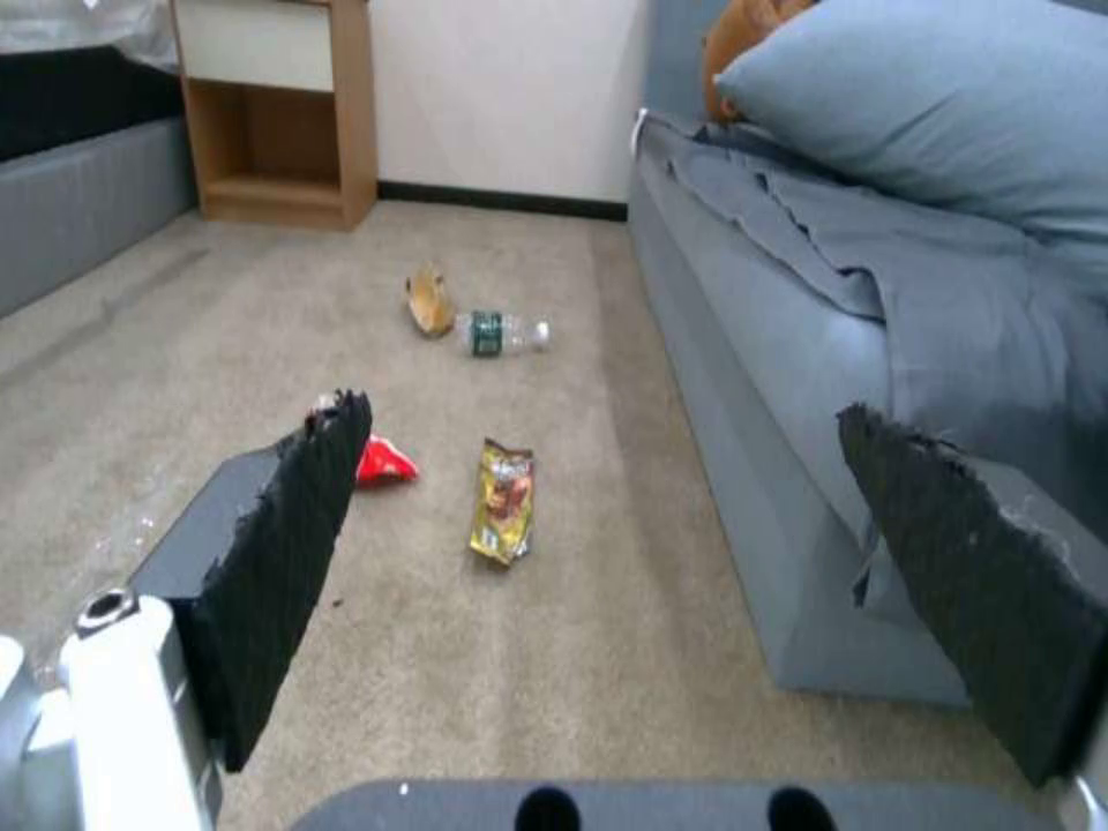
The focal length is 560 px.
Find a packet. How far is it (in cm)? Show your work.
Location: (504, 500)
Opposite edges: (476, 500), (533, 507)
Size in pixels = √((533 − 476)² + (507 − 500)²) = 57 px
Physical size ≈ 7.8 cm
Depth = focal length × physical size / size in pixels = 560 × 7.8 / 57 = 76.6 cm
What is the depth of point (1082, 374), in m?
0.441
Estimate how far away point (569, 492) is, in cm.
80.8
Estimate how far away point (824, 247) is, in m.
0.574
